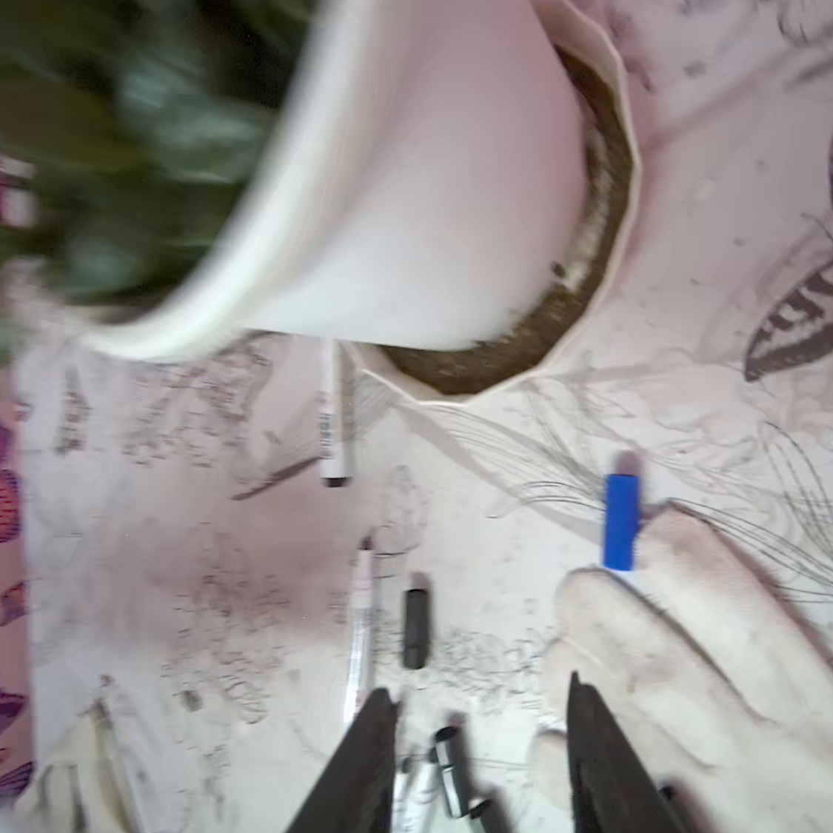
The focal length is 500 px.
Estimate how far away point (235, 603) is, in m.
0.345
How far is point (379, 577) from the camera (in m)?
0.274
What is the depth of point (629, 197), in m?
0.187
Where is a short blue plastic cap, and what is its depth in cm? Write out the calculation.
Pixel: (620, 522)
Edges: (619, 570), (624, 475)
Span in pixels = sqrt((624 - 619)^2 + (570 - 475)^2) = 95 px
Real span ≈ 3.5 cm
Distance from the camera = focal length * real span / span in pixels = 500 * 3.5 / 95 = 18.4 cm
